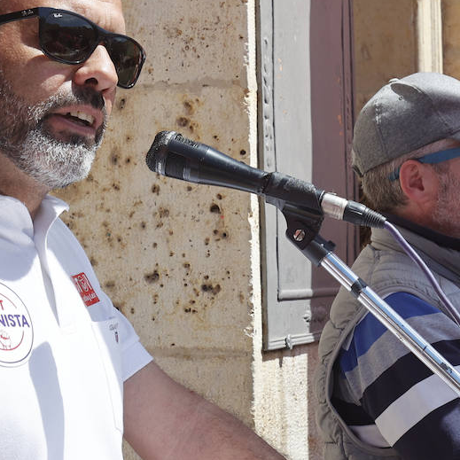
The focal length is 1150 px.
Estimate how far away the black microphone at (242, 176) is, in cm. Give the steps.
Opposite edges: (150, 147), (382, 225)
Physical size across the line of sight ≈ 35.9 cm
Size in the image = sqrt((382 - 150)^2 + (225 - 147)^2) = 245 px
Distance from the camera = focal length * physical size / size in the image = 1150 * 35.9 / 245 = 168.5 cm
